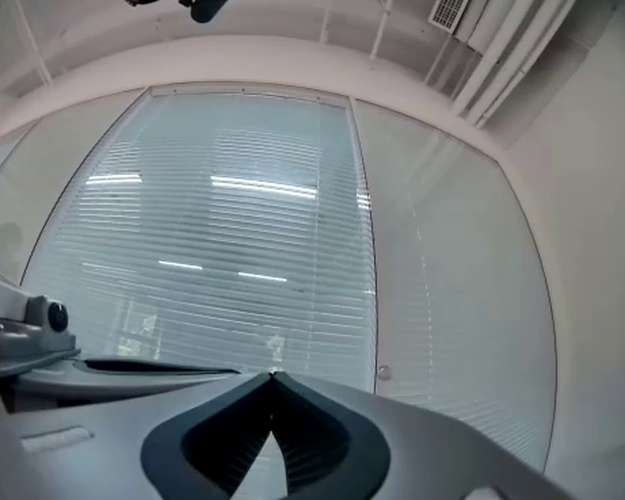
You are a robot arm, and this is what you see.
[request] The point at (303, 312) closer than 0.3 meters to the lens?
[reply] Nope
[request] Is the point at (382, 151) less than 1 meter from the camera?
[reply] Yep
[request] Given the point at (275, 313) and the point at (233, 122), return the one farther from the camera.
[reply] point at (233, 122)
[request] Camera-to-point at (231, 142) range (m)? Number only.
[reply] 0.68
[request] Depth estimate for the point at (224, 320), please. (in m) Number only.
[reply] 0.40
[request] So is the point at (449, 255) further from the camera than 0.3 meters, would you say?
[reply] Yep
[request] If you measured straight from the point at (275, 313) to the point at (449, 255) with a ruler, what would you get (m)? Number only.
[reply] 0.61
